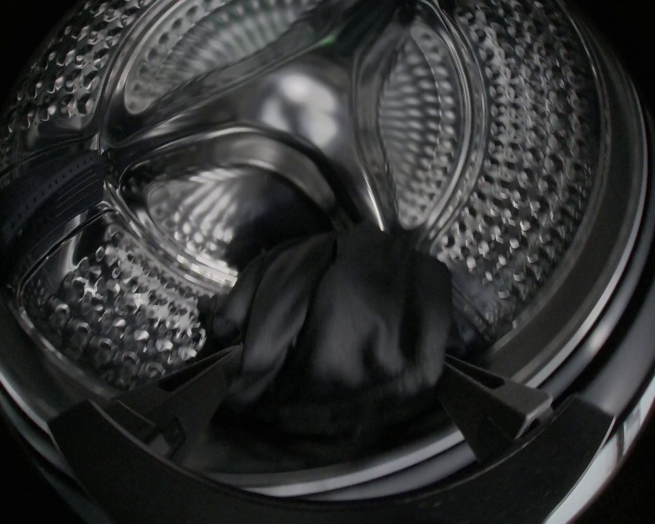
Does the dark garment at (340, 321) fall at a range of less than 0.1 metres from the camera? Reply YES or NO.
YES
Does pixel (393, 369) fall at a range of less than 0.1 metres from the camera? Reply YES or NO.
YES
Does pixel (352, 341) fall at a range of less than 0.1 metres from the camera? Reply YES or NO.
YES
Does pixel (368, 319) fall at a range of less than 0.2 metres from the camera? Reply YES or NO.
YES
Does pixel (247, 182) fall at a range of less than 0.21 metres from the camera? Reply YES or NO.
YES
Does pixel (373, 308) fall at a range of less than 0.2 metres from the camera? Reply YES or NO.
YES
